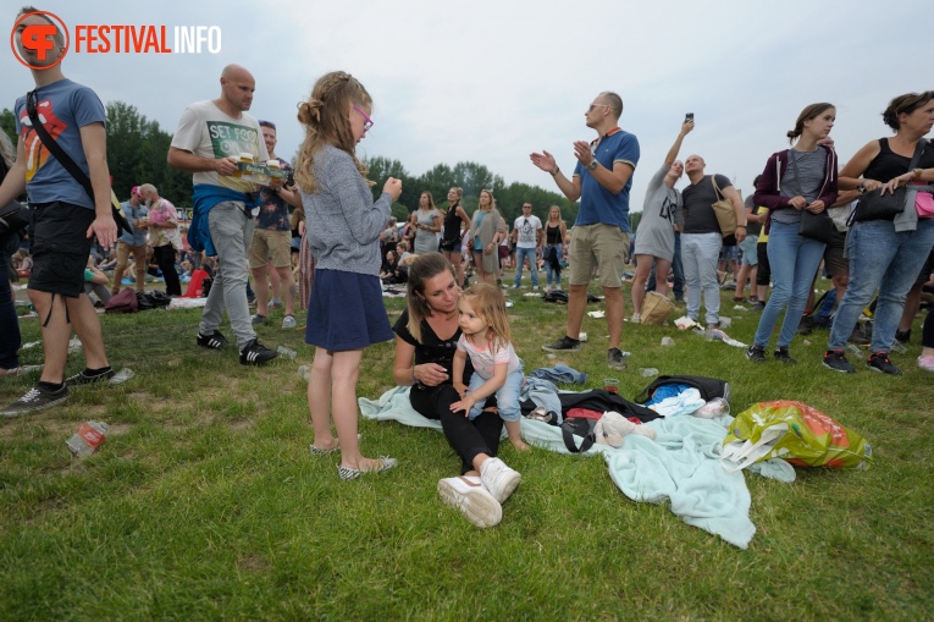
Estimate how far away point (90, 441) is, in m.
2.645
